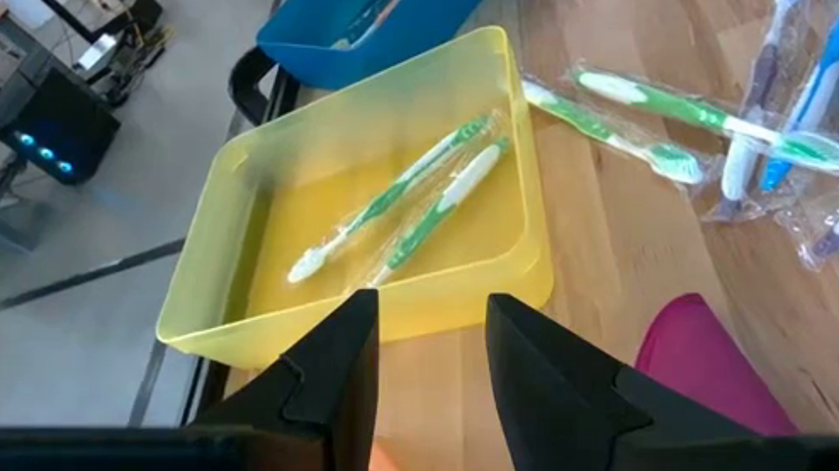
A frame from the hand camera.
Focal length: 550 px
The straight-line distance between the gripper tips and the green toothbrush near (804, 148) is 232 millimeters.
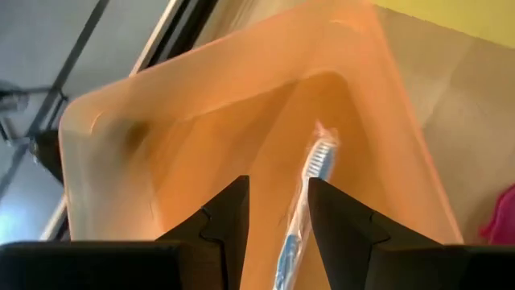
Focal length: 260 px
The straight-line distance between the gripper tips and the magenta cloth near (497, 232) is 117 millimeters.
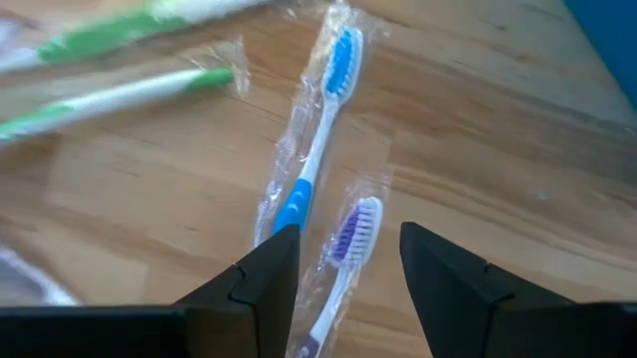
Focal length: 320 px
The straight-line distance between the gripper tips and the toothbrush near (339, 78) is 63 millimeters.
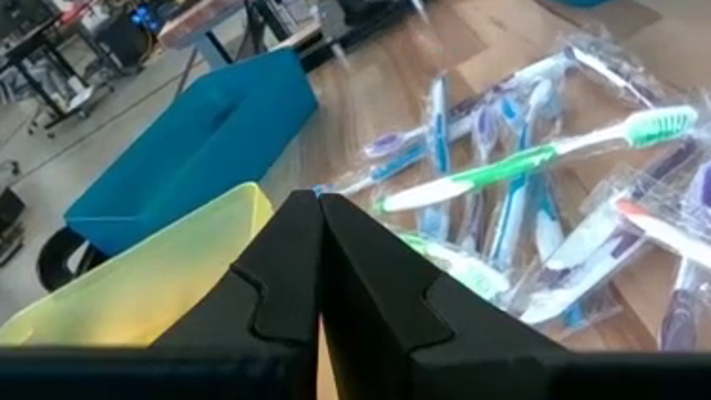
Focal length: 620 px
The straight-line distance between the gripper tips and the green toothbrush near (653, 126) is 283 millimeters.
